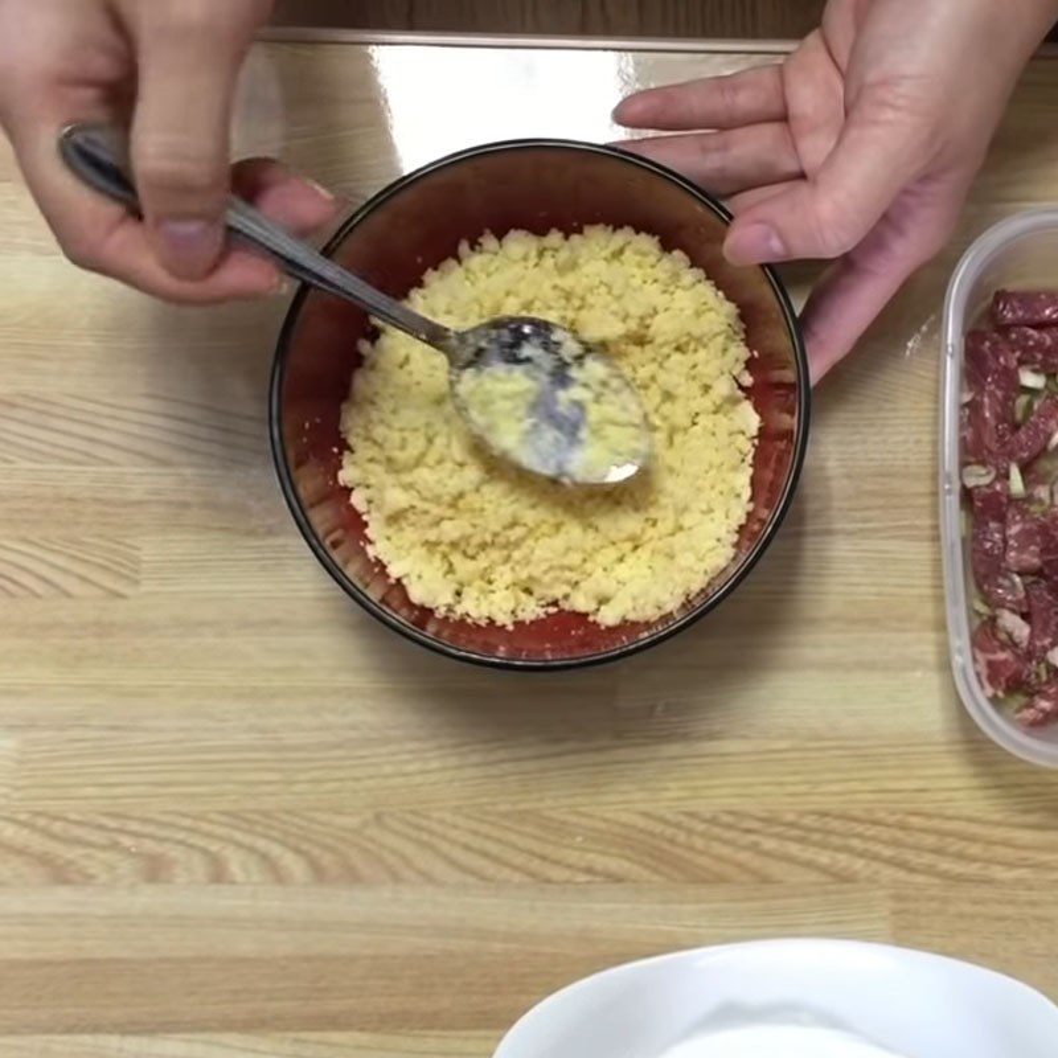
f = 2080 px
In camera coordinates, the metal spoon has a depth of 582 mm.
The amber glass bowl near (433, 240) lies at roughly 600 mm from the camera.
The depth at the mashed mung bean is 589 mm.
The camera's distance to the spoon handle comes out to 529 mm.
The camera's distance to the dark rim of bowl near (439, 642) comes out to 560 mm.
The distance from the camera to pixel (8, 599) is 604 mm.
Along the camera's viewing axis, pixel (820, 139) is 614 mm out.
